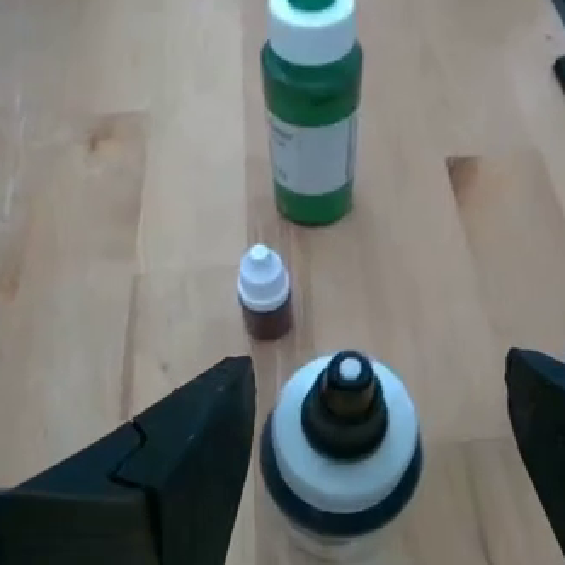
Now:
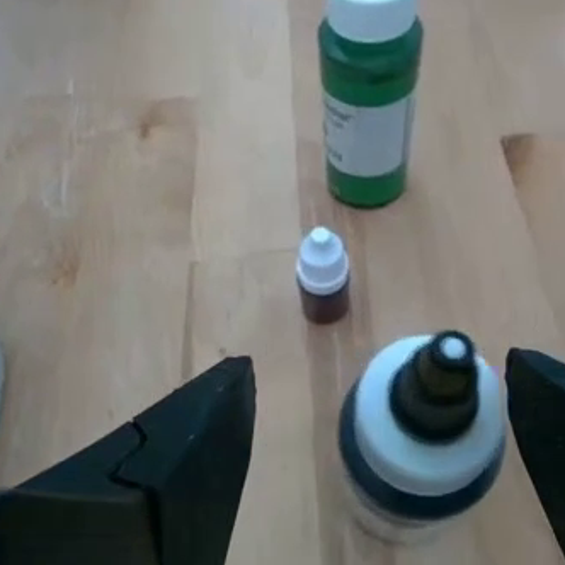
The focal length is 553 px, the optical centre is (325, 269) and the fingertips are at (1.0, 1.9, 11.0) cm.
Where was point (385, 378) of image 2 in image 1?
[298, 399]
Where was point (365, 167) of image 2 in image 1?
[309, 186]
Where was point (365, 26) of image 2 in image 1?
[305, 49]
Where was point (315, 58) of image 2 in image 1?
[259, 78]
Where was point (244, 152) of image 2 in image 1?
[193, 167]
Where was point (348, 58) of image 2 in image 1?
[290, 79]
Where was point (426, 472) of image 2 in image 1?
[340, 490]
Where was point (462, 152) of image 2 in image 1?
[408, 171]
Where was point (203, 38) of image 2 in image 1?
[156, 52]
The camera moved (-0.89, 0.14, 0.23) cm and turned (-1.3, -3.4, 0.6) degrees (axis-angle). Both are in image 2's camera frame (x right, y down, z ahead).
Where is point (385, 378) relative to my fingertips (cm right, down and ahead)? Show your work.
Match in image 1: (298, 399)
Lens distortion: small
Corrected for the turn = (298, 399) rotated by (1.3, 3.4, -0.6) degrees = (332, 386)
Shift in x = 332 - 385 = -53 px
Pixels from centre = 332 - 325 = 7 px
Depth = (focal length · move right - pixels from centre · move ahead) / shift = (553 · (-0.89) - 7 · 0.23) / (-53) = (-492.17 - 1.61) / (-53) = -493.78 / (-53) = 9.3 cm
Right of the camera = (x - centre x) · depth / focal length = (385 - 325) · 9.3 / 553 = 1.0 cm
Down from the camera = (y - centre y) · depth / focal length = (378 - 269) · 9.3 / 553 = 1.8 cm
From the fingertips = (right, down, depth) - fingertips = (1.0, 1.8, 9.3) - (1.0, 1.9, 11.0) = (0.0, -0.1, -1.7) cm
Between the fingers? yes
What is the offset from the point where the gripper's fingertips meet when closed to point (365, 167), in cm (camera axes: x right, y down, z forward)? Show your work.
Match in image 1: (309, 186)
Lens distortion: small
Corrected for the turn = (309, 186) rotated by (1.3, 3.4, -0.6) degrees = (341, 173)
Shift in x = 341 - 365 = -24 px
Pixels from centre = 341 - 325 = 16 px
Depth = (focal length · move right - pixels from centre · move ahead) / shift = (553 · (-0.89) - 16 · 0.23) / (-24) = (-492.17 - 3.68) / (-24) = -495.85 / (-24) = 20.7 cm
Right of the camera = (x - centre x) · depth / focal length = (365 - 325) · 20.7 / 553 = 1.5 cm
Down from the camera = (y - centre y) · depth / focal length = (167 - 269) · 20.7 / 553 = -3.8 cm
From the fingertips = (right, down, depth) - fingertips = (1.5, -3.8, 20.7) - (1.0, 1.9, 11.0) = (0.5, -5.7, 9.7) cm
Between the fingers? no
